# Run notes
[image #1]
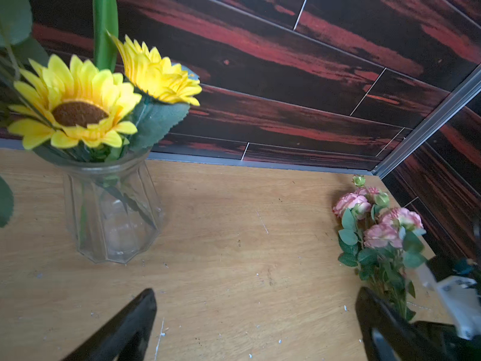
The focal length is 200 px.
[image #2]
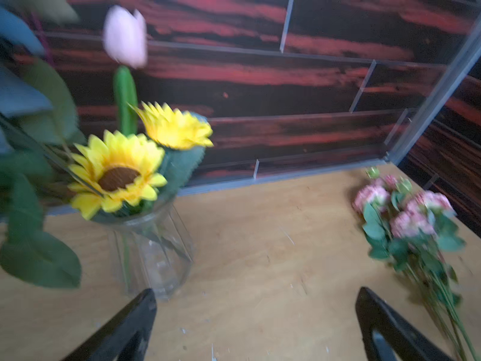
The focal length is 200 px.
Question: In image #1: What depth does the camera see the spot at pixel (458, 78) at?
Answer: roughly 0.459 meters

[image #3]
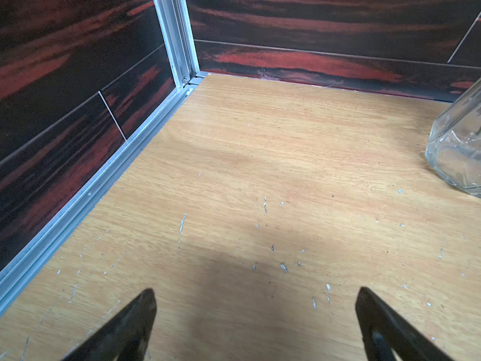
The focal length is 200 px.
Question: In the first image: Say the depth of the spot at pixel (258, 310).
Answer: roughly 0.299 meters

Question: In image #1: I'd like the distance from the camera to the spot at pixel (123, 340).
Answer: roughly 0.073 meters

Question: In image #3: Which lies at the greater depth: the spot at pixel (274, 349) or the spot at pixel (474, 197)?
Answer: the spot at pixel (474, 197)

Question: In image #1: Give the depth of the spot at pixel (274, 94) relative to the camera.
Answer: roughly 0.396 meters

